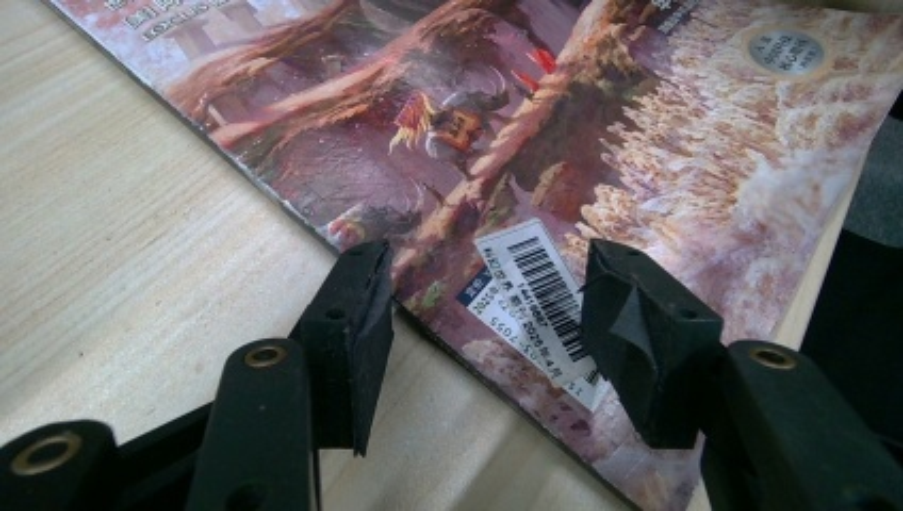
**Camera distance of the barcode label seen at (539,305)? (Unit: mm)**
114 mm

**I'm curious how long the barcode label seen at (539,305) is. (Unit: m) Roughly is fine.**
0.04 m

